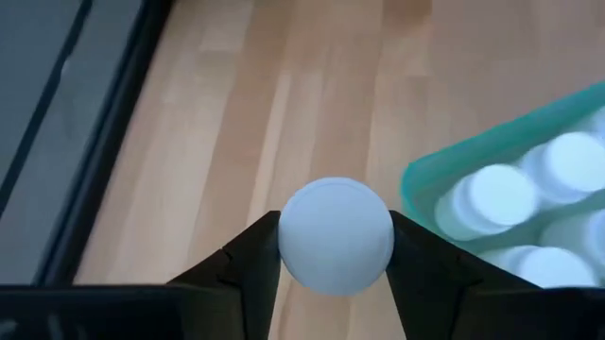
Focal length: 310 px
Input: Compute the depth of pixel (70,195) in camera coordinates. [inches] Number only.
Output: 10.7
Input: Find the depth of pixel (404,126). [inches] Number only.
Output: 10.3
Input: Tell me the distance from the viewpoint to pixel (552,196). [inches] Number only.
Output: 7.1
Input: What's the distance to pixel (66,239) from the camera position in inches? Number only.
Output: 10.3
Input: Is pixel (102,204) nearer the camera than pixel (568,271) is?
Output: No.
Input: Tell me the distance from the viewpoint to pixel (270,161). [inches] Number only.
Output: 10.6
